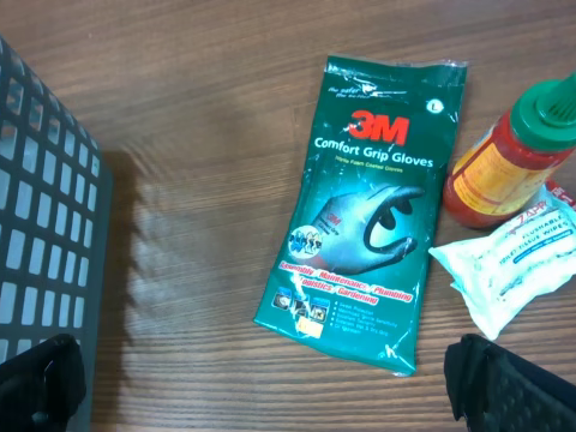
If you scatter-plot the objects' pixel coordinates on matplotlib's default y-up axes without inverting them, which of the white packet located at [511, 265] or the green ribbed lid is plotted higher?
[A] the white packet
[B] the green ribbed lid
[A] the white packet

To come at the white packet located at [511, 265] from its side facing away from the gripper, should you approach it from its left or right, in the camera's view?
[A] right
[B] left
[A] right

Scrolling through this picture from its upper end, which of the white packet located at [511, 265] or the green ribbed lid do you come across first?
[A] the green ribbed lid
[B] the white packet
[A] the green ribbed lid

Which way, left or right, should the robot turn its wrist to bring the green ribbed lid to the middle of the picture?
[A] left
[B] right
[B] right

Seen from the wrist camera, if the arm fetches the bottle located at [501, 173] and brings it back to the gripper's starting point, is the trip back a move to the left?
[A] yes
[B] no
[A] yes

